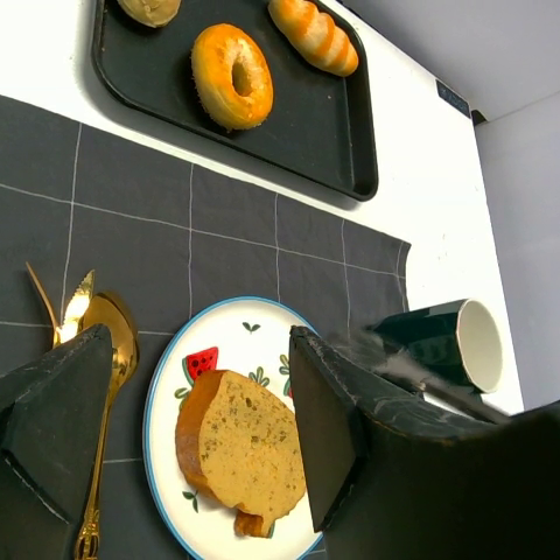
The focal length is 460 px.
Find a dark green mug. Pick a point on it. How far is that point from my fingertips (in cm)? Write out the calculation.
Where the fingertips would meet: at (198, 336), depth ≈ 14.9 cm
Dark green mug: at (450, 337), depth ≈ 38.6 cm
Forward = object depth - fingertip depth = 38.6 - 14.9 = 23.7 cm
Right of the fingertips ≈ 20.5 cm
Down from the fingertips ≈ 2.8 cm
Distance = sqrt(forward^2 + right^2 + down^2) = sqrt(23.7^2 + 20.5^2 + 2.8^2) = 31.5 cm
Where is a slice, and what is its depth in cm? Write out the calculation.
Location: (236, 432)
Edge pixels: (189, 395), (296, 504)
Apparent span = sqrt((296 - 189)^2 + (504 - 395)^2) = 153 px
True span ≈ 11.6 cm
Depth = focal length * true span / apparent span = 460 * 11.6 / 153 = 34.9 cm
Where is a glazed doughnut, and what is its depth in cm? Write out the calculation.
Location: (230, 69)
Edge pixels: (215, 26), (248, 127)
Apparent span = sqrt((248 - 215)^2 + (127 - 26)^2) = 106 px
True span ≈ 9.1 cm
Depth = focal length * true span / apparent span = 460 * 9.1 / 106 = 39.5 cm
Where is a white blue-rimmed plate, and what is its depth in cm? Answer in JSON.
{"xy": [249, 327], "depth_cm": 38.3}
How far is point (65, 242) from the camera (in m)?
0.311
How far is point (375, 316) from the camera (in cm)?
50.1
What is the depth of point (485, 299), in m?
0.680
